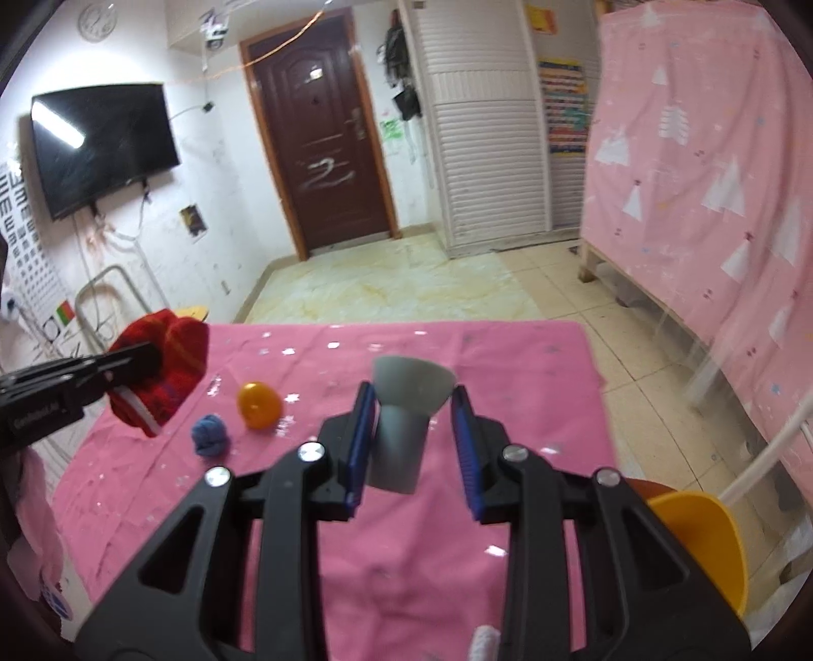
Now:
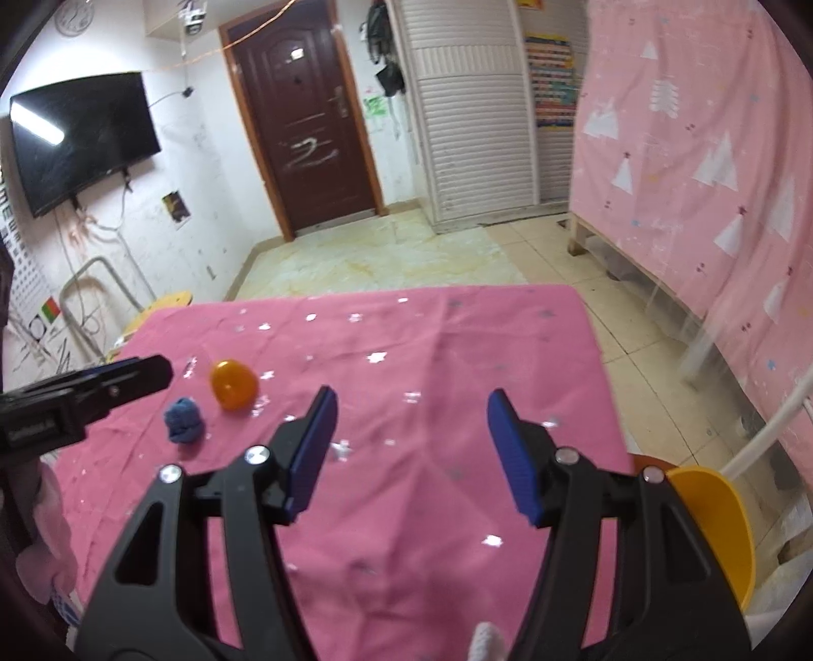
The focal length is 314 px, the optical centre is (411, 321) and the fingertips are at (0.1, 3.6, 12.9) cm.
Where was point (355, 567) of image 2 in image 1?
[373, 572]
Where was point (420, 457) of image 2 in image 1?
[436, 479]
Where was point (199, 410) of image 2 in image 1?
[225, 426]
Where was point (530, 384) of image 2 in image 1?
[535, 414]
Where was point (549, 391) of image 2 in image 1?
[551, 420]
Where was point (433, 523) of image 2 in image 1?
[444, 535]
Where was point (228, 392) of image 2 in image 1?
[255, 411]
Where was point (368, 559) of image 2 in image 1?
[385, 565]
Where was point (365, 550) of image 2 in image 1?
[382, 557]
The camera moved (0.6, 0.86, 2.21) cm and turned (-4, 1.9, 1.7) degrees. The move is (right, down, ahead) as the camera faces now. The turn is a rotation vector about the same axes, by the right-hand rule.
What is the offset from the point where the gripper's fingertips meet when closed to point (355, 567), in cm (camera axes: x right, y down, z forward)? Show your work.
In image 1: (373, 572)
Lens distortion: too large to triangulate
Estimated depth ≈ 11.3 cm
Right of the camera ≈ -2.7 cm
Down from the camera ≈ 11.7 cm
Offset = (right, down, depth) − fingertips = (-2.7, 11.7, 11.3) − (0.1, 3.6, 12.9) = (-2.8, 8.1, -1.6) cm
Is that point where the fingertips would close? no
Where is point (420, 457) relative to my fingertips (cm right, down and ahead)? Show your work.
In image 1: (436, 479)
Lens distortion: small
With the camera's turn undone = (436, 479) rotated by (4, -1.9, -1.7) degrees = (429, 451)
Disparity in x = 429 − 420 = 9 px, too small to triangulate
Estimated depth ≈ 16.5 cm
Right of the camera ≈ 0.5 cm
Down from the camera ≈ 7.7 cm
Offset = (right, down, depth) − fingertips = (0.5, 7.7, 16.5) − (0.1, 3.6, 12.9) = (0.4, 4.1, 3.6) cm
Is that point where the fingertips would close? no
